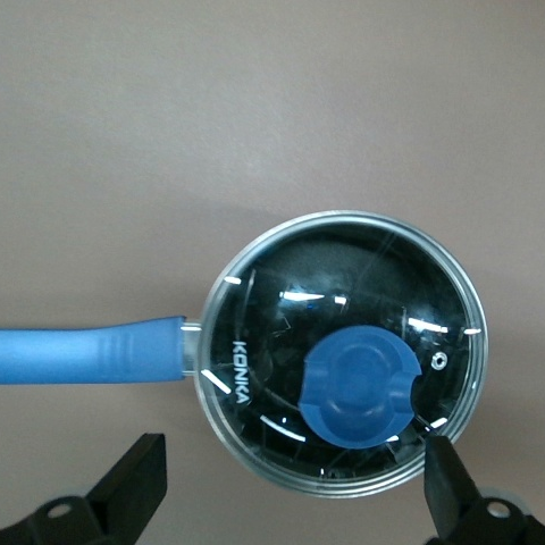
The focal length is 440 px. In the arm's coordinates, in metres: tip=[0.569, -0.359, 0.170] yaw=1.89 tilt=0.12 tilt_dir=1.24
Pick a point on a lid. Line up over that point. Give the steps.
Lid: at (342, 352)
Going straight down, the gripper lands at: (292, 365)
Gap right in the picture ≈ 0.024 m
Gap up in the picture ≈ 0.016 m
Picture right, in the arm's axes = (cos(yaw), sin(yaw)) = (cos(1.89), sin(1.89)) = (-0.314, 0.949)
Picture up, in the arm's axes = (-sin(yaw), cos(yaw)) = (-0.949, -0.314)
Move = gap right × picture right + gap up × picture up = 0.024 × (-0.314, 0.949) + 0.016 × (-0.949, -0.314) = (-0.023, 0.018) m
Target = tip + move = (0.569, -0.359) + (-0.023, 0.018) = (0.546, -0.341) m
Length of the move = √((-0.023)² + 0.018²) = 0.029 m
Lined up to begin with (within 0.02 m)? 0.029 ≥ 0.02, so no
